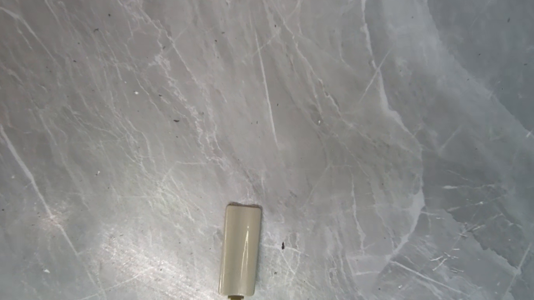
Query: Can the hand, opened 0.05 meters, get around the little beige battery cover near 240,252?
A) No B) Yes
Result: B
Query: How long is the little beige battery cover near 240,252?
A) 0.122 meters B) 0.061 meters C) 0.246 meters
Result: B
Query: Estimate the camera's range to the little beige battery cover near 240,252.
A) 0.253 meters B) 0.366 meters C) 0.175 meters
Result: C
